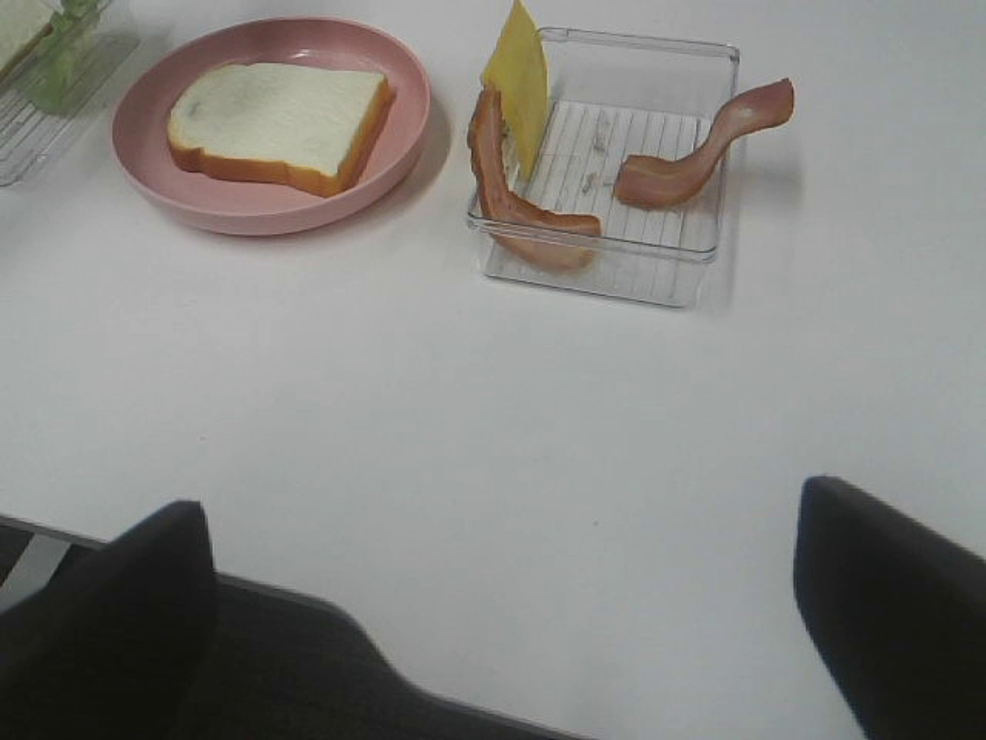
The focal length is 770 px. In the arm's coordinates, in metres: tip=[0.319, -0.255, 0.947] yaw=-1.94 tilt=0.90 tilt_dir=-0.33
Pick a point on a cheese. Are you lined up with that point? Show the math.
Cheese: pixel (515, 70)
Where the gripper would land if lowered straight down: (506, 698)
Gap right in the image: about 0.010 m
Gap up in the image: about 0.329 m
Image right, in the arm's axes = (cos(yaw), sin(yaw)) = (cos(-1.94), sin(-1.94)) = (-0.361, -0.933)
Image up, in the arm's axes = (-sin(yaw), cos(yaw)) = (0.933, -0.361)
Move = gap right * image right + gap up * image up = 0.010 * (-0.361, -0.933) + 0.329 * (0.933, -0.361) = (0.303, -0.128) m
Target = tip + move = (0.319, -0.255) + (0.303, -0.128) = (0.622, -0.383) m
Distance to move = sqrt(0.303^2 + (-0.128)^2) = 0.329 m
Lined up (within 0.02 m)? 0.329 >= 0.02, so no
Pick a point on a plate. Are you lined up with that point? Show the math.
Plate: pixel (224, 207)
Where the gripper would land if lowered straight down: (506, 698)
Gap right in the image: about -0.170 m
Gap up in the image: about 0.278 m
Image right, in the arm's axes = (cos(yaw), sin(yaw)) = (cos(-1.94), sin(-1.94)) = (-0.361, -0.933)
Image up, in the arm's axes = (-sin(yaw), cos(yaw)) = (0.933, -0.361)
Move = gap right * image right + gap up * image up = -0.170 * (-0.361, -0.933) + 0.278 * (0.933, -0.361) = (0.321, 0.058) m
Target = tip + move = (0.319, -0.255) + (0.321, 0.058) = (0.640, -0.197) m
Distance to move = sqrt(0.321^2 + 0.058^2) = 0.326 m
Lined up (within 0.02 m)? 0.326 >= 0.02, so no
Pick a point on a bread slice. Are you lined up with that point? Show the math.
Bread slice: pixel (265, 122)
Where the gripper would land if lowered straight down: (506, 698)
Gap right in the image: about -0.147 m
Gap up in the image: about 0.332 m
Image right, in the arm's axes = (cos(yaw), sin(yaw)) = (cos(-1.94), sin(-1.94)) = (-0.361, -0.933)
Image up, in the arm's axes = (-sin(yaw), cos(yaw)) = (0.933, -0.361)
Move = gap right * image right + gap up * image up = -0.147 * (-0.361, -0.933) + 0.332 * (0.933, -0.361) = (0.363, 0.017) m
Target = tip + move = (0.319, -0.255) + (0.363, 0.017) = (0.682, -0.238) m
Distance to move = sqrt(0.363^2 + 0.017^2) = 0.363 m
Lined up (within 0.02 m)? 0.363 >= 0.02, so no
